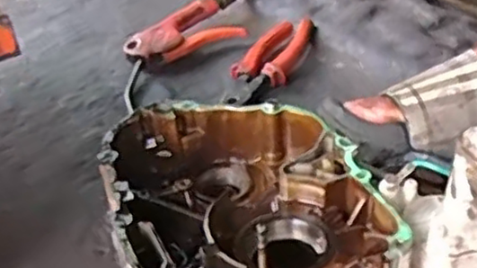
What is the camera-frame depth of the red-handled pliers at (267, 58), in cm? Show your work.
Opposite edges: (307, 18), (232, 105)
Physical size across the line of sight ≈ 12.0 cm
Size in the image = √((307 − 232)² + (105 − 18)²) = 115 px
Focal length ≈ 660 px
Distance from the camera = focal length × physical size / size in the image = 660 × 12.0 / 115 = 68.9 cm
